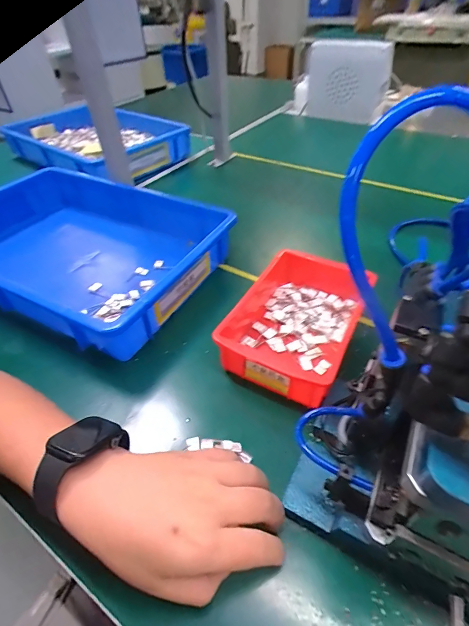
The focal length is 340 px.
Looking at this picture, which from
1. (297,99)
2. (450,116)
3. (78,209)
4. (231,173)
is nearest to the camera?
(78,209)

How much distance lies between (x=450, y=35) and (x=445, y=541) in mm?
2765

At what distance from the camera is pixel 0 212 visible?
54.5cm

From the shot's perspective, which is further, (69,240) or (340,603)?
(69,240)

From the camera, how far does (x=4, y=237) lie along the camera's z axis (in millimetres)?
571

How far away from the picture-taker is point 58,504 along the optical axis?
220 millimetres

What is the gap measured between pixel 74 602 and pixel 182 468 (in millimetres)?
303

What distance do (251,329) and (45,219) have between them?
0.436 meters

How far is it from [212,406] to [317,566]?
0.167 metres

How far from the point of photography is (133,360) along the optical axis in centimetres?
41.2

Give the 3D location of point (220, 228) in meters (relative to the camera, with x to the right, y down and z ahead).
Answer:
(-0.020, -0.123, 0.491)

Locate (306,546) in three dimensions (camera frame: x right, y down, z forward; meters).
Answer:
(0.058, 0.191, 0.276)

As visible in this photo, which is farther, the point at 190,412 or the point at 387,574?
the point at 190,412

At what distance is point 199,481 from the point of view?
9.61 inches

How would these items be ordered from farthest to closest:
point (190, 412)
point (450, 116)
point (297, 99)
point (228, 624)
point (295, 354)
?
1. point (297, 99)
2. point (450, 116)
3. point (295, 354)
4. point (190, 412)
5. point (228, 624)

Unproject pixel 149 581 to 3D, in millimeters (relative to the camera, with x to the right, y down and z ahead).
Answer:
(-56, 177, 223)

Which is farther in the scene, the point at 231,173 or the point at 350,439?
the point at 231,173

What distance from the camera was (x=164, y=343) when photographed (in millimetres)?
430

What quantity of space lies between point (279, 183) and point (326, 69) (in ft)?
1.376

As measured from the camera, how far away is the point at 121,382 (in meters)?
0.394

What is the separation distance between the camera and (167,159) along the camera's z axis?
0.841 metres

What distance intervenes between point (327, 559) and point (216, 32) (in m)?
0.949

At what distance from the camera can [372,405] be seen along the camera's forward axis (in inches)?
9.35
